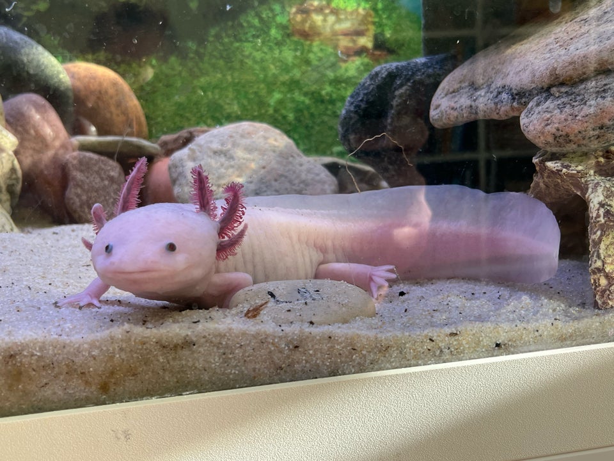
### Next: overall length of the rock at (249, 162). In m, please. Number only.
0.073

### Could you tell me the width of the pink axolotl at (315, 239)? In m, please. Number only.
0.037

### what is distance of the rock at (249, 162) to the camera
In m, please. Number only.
0.286

